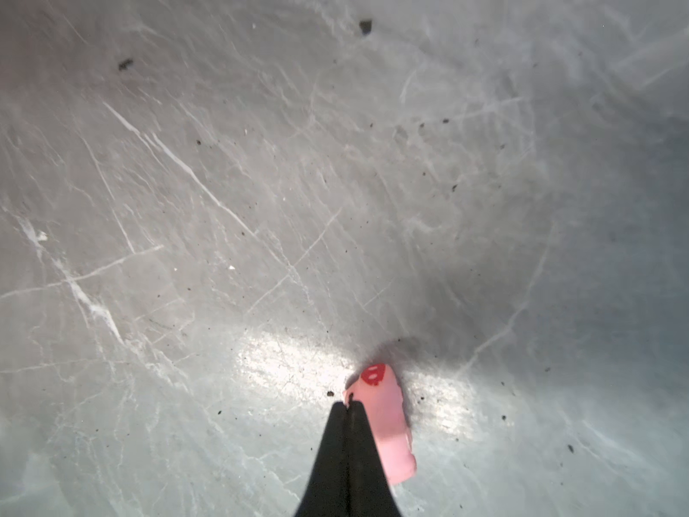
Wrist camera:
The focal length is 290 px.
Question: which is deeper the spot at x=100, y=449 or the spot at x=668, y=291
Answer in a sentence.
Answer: Of the spot at x=100, y=449 and the spot at x=668, y=291, the one sitting further away is the spot at x=100, y=449.

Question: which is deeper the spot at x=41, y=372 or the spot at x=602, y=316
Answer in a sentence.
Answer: Of the spot at x=41, y=372 and the spot at x=602, y=316, the one sitting further away is the spot at x=41, y=372.

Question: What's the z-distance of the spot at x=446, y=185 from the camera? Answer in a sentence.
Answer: The camera sees the spot at x=446, y=185 at a depth of 13.7 centimeters.

